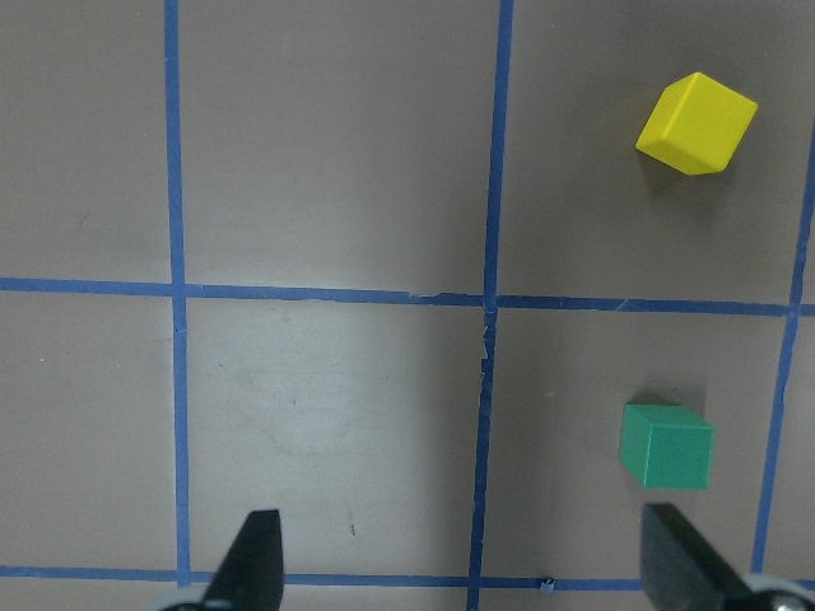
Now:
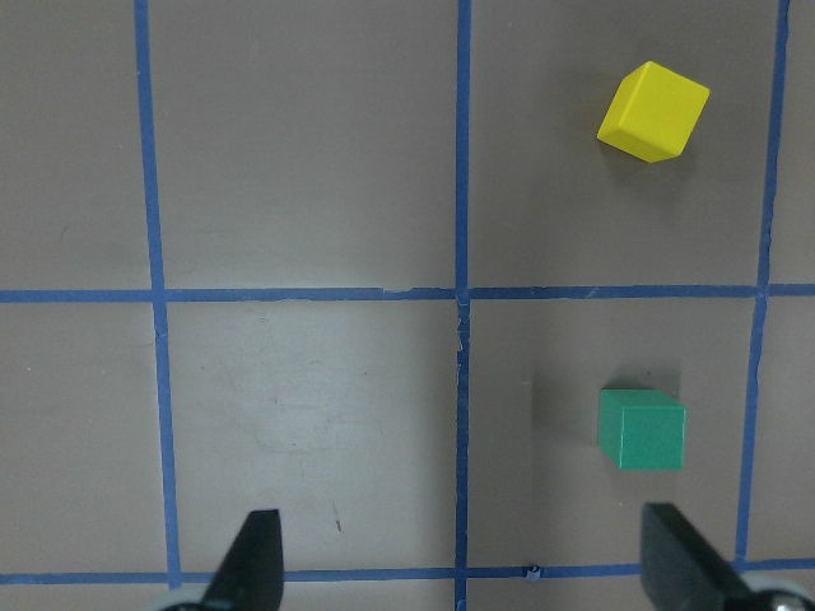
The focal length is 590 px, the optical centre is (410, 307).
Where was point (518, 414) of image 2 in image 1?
[541, 425]
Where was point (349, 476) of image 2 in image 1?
[366, 481]
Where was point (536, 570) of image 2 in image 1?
[550, 583]
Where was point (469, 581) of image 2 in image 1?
[482, 590]
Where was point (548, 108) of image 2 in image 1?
[587, 115]
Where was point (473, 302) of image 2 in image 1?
[500, 310]
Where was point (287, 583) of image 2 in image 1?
[294, 586]
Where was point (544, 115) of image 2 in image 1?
[583, 121]
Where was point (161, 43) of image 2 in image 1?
[191, 30]
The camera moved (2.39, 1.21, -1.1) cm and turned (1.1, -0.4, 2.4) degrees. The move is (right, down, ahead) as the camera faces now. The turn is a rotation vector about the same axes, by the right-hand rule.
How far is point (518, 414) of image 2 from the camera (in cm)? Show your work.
Match in image 1: (541, 425)
Lens distortion: small
Corrected for the turn = (541, 425) rotated by (-1.1, 0.4, -2.4) degrees = (551, 431)
Shift in x = 551 − 518 = 33 px
Pixels from centre = 551 − 410 = 141 px
Depth = (focal length × move right − pixels from centre × move ahead) / shift = (590 × 2.39 − 141 × (-1.1)) / 33 = (1410.1 − (-155.1)) / 33 = 1565.2 / 33 = 47.4 cm
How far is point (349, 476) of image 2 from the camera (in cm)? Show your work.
Match in image 1: (366, 481)
Lens distortion: small
Corrected for the turn = (366, 481) rotated by (-1.1, 0.4, -2.4) degrees = (377, 495)
Shift in x = 377 − 349 = 28 px
Pixels from centre = 377 − 410 = -33 px
Depth = (focal length × move right − pixels from centre × move ahead) / shift = (590 × 2.39 − (-33) × (-1.1)) / 28 = (1410.1 − 36.3) / 28 = 1373.8 / 28 = 49.1 cm
